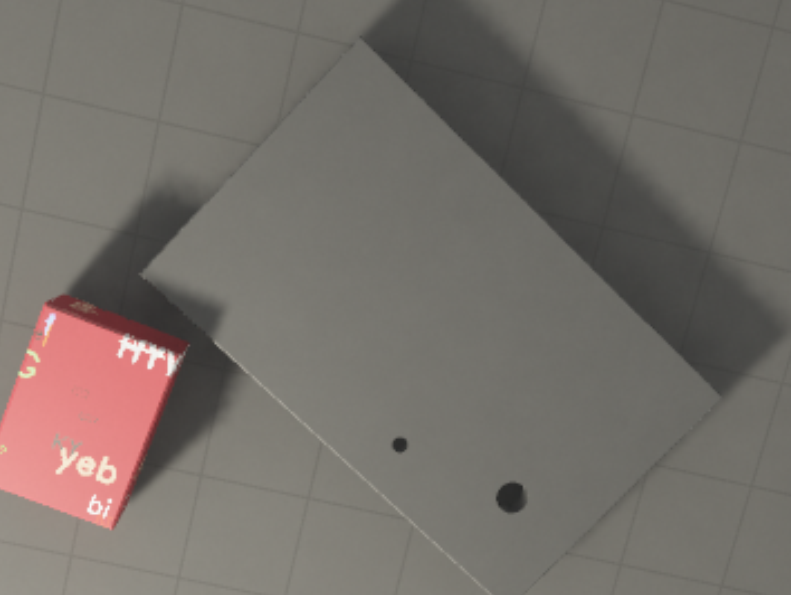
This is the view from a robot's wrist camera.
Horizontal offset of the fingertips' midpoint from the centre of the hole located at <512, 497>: 6.3 cm
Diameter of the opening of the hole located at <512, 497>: 0.9 cm
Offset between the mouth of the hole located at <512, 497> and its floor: 0.8 cm
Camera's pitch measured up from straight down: 8°
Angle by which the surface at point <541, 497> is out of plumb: 90°
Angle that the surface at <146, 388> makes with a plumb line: 90°
